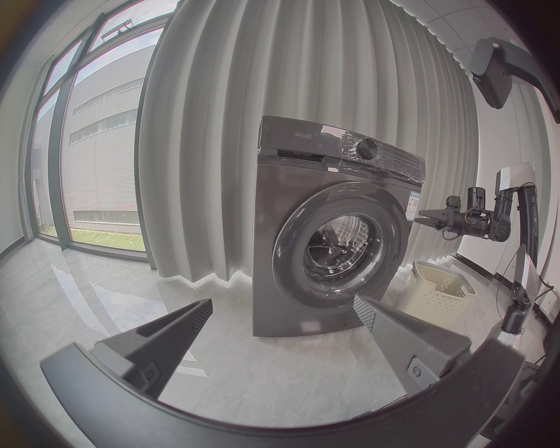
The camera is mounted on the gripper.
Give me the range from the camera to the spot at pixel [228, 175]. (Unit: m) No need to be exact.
about 0.73 m
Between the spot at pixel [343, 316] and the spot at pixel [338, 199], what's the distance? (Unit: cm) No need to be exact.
about 53 cm
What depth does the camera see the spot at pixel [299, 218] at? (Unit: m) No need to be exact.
about 0.41 m
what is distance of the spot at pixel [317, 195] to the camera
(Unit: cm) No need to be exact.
about 40 cm
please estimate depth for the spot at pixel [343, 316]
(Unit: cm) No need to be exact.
about 58 cm
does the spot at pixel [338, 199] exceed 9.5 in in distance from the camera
yes
